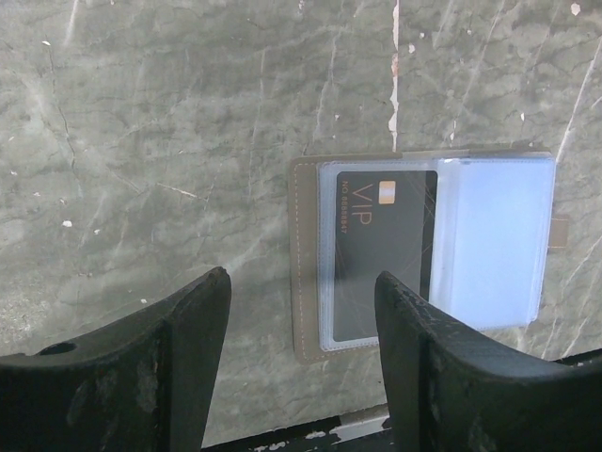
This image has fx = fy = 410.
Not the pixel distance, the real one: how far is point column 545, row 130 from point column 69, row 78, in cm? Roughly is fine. 25 cm.
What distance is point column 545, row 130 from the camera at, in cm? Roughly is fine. 23 cm.
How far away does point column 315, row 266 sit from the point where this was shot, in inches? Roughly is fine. 8 in.
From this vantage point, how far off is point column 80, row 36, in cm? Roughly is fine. 16 cm.
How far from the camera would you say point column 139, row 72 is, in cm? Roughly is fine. 17 cm.
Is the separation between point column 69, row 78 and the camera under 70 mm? No.
